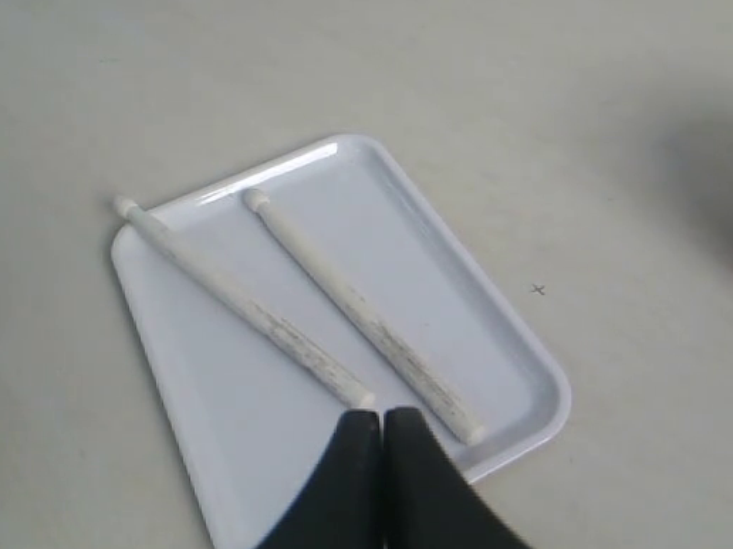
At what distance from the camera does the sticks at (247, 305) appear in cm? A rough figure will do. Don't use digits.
Forty-three centimetres.
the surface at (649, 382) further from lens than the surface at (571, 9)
No.
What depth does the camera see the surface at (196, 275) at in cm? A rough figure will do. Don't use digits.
Forty-five centimetres.
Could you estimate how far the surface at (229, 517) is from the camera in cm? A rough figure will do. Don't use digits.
Thirty-five centimetres.
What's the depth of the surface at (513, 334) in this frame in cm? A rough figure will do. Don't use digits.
Forty centimetres.
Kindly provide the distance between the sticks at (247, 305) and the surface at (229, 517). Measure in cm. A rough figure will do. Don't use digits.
Thirteen centimetres.
